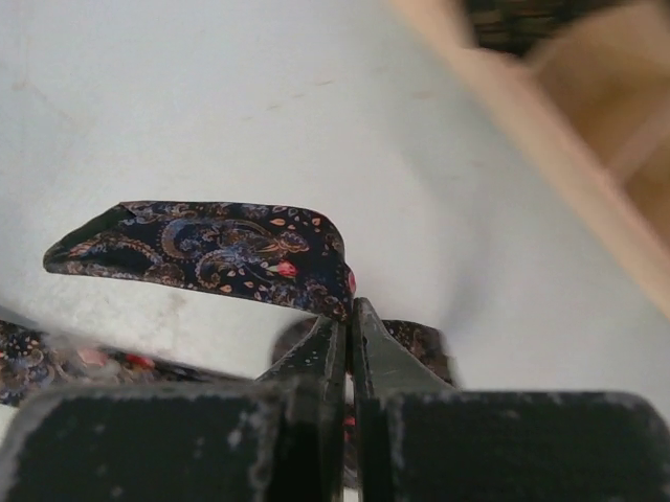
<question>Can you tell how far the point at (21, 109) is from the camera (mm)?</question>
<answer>Approx. 234 millimetres</answer>
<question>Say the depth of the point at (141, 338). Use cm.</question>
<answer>Approx. 27.0 centimetres</answer>
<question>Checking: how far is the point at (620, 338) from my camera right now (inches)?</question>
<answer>Approx. 12.6 inches</answer>
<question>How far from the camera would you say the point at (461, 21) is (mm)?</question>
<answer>Approx. 199 millimetres</answer>
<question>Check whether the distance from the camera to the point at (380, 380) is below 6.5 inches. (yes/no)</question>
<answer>Yes</answer>
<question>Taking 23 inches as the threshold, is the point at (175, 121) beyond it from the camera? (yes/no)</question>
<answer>No</answer>
